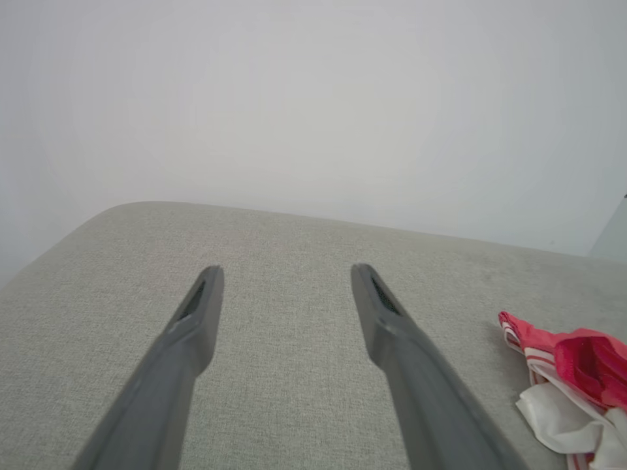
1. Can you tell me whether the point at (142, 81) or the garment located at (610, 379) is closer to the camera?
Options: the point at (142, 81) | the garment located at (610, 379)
the garment located at (610, 379)
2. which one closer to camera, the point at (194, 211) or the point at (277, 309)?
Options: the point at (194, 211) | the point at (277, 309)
the point at (277, 309)
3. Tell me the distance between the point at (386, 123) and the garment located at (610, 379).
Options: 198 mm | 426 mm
426 mm
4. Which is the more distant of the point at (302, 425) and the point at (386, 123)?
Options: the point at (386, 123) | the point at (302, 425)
the point at (386, 123)
